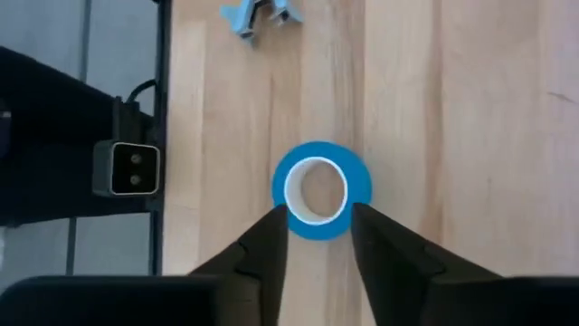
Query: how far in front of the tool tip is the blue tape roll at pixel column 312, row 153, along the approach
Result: Approximately 78 millimetres.
